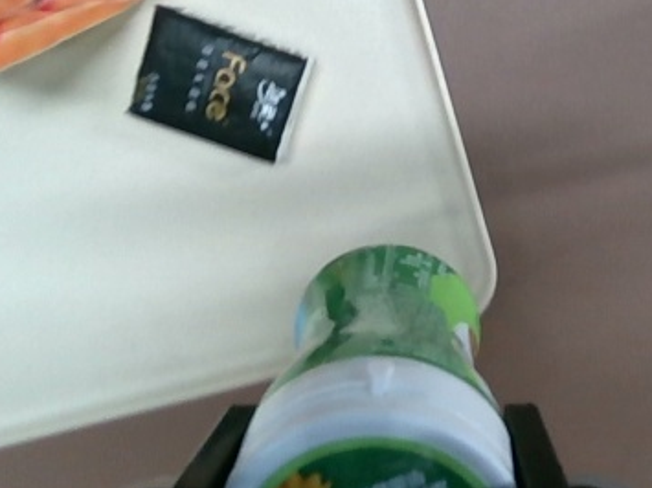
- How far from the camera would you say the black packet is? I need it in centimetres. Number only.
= 32.6
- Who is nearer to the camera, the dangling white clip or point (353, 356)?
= Dangling white clip not visible.
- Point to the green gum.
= (384, 389)
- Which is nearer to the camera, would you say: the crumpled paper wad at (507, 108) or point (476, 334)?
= No crumpled paper wad visible.
